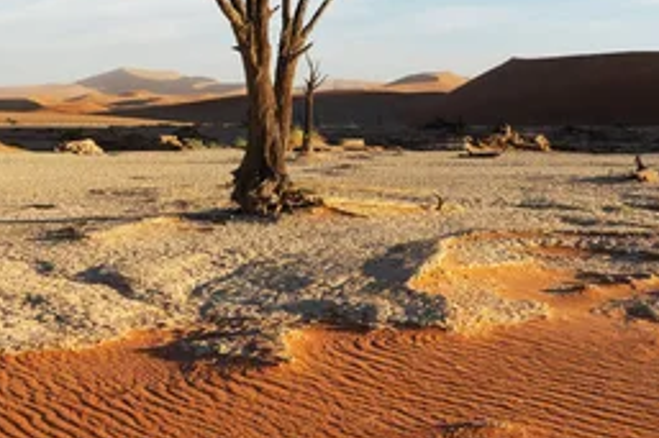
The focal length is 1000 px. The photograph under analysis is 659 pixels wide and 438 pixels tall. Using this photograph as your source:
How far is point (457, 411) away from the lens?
5.75 metres

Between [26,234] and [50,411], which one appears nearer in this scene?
[50,411]

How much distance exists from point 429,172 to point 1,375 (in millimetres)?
13723

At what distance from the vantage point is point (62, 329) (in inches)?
296

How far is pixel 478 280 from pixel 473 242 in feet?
4.69

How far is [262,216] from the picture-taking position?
41.0ft

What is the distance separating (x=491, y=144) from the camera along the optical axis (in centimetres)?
3048

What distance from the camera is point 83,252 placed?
10144 millimetres

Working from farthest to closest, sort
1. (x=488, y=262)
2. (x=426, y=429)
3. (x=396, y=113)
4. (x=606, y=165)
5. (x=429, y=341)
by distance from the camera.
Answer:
(x=396, y=113)
(x=606, y=165)
(x=488, y=262)
(x=429, y=341)
(x=426, y=429)

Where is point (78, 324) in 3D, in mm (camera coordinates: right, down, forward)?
(-1828, 752, 7635)

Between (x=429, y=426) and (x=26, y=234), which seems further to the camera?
(x=26, y=234)

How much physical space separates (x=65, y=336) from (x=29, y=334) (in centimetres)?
25

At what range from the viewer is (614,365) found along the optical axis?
6.53 m

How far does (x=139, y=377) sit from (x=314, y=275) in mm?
2739

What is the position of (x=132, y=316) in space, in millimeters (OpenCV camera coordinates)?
(-1484, 721, 7854)

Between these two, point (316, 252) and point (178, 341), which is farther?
point (316, 252)

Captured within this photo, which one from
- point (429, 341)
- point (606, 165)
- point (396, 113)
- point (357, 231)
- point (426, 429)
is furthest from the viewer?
point (396, 113)

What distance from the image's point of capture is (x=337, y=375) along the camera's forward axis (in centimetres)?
651

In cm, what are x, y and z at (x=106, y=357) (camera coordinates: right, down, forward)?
(-148, 91, 700)

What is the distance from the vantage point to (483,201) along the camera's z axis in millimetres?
14122

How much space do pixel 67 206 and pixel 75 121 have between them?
4469cm

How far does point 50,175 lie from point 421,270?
1201 centimetres

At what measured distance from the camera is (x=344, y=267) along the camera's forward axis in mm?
9289
